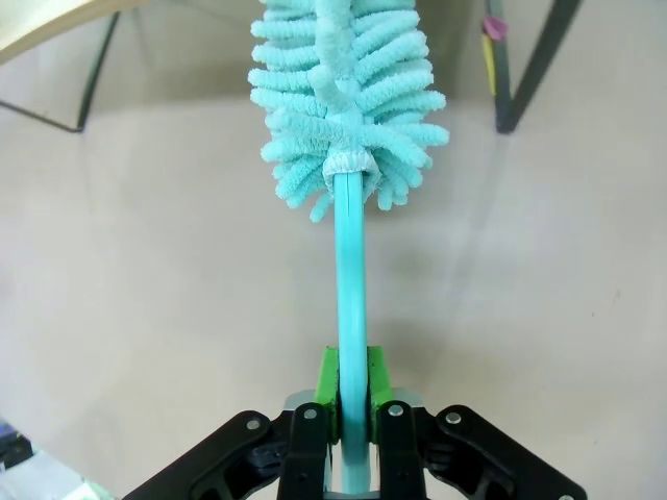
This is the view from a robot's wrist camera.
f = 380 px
Check: the duster at pixel (348, 94) nearer than 7.2 inches to camera? yes
In this picture, how far from the camera is the surface at (232, 96)? Give it in inches. Number only. 11.5
How much distance separates the camera from the surface at (163, 228)? Give it in inches. Number only. 12.3
Would you say the surface at (282, 141) is behind the surface at (242, 206), depth-wise, from the camera's view? no
From where this photo was taken, how far away is the surface at (210, 419)? Give it in inches. Number only. 11.6
